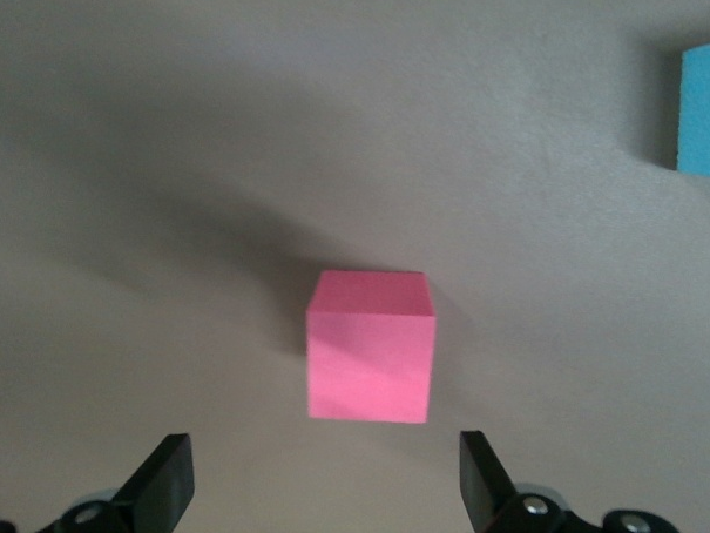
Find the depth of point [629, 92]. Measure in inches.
around 8.8 inches

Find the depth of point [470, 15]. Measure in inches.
around 8.6 inches

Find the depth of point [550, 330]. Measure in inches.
around 10.4 inches

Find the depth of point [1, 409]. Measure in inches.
around 12.1 inches

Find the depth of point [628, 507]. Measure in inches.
around 11.7 inches

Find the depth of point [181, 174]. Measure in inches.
around 9.9 inches

